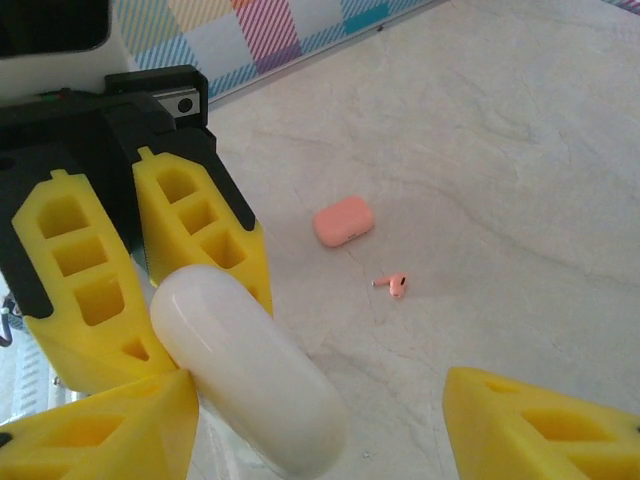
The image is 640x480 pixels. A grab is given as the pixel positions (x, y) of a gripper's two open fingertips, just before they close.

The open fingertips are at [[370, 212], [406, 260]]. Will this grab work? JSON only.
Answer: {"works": false, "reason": "finger_hits_object"}

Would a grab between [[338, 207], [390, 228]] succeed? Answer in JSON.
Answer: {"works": false, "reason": "slips"}

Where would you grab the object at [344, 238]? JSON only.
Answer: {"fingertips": [[310, 238], [374, 207]]}

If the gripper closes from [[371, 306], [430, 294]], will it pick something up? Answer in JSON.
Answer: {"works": false, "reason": "slips"}

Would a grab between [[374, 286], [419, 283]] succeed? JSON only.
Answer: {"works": true}

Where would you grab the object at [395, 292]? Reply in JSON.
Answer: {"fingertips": [[378, 289], [417, 284]]}

